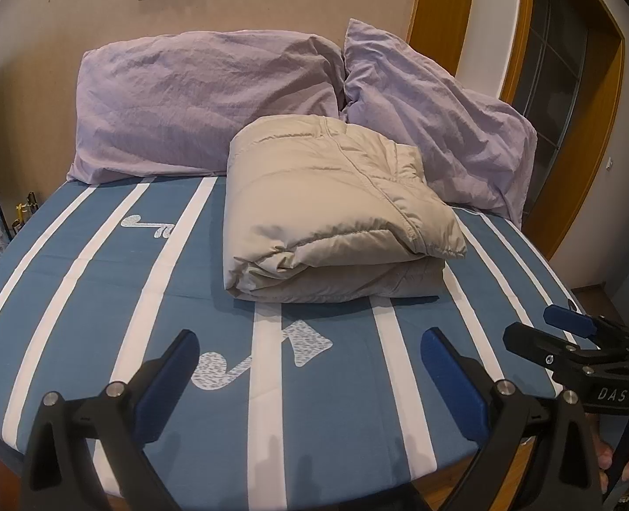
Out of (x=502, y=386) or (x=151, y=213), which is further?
(x=151, y=213)

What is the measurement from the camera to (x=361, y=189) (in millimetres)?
266

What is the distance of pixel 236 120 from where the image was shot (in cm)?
43.1

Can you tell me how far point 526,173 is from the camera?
0.62 meters

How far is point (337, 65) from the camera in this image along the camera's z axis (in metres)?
0.47

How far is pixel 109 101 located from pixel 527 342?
0.68m

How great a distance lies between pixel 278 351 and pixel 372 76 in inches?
21.37

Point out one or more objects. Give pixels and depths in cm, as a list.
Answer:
- bed [92,305]: 21.9 cm

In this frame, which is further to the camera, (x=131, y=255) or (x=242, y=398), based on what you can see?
(x=131, y=255)

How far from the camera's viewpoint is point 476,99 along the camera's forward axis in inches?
20.03

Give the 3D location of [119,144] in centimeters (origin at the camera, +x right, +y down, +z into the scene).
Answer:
(-37.9, -21.9, 39.1)

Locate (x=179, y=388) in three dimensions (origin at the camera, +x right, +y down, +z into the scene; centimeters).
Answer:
(-5.0, 4.9, 8.2)

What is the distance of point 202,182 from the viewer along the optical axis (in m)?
0.46

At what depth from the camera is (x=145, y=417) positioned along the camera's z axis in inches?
2.24

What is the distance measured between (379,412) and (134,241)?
0.36 meters

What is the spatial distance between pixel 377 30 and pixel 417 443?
70.4 centimetres

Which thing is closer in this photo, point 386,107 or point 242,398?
point 242,398

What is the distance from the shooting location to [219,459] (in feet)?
0.49
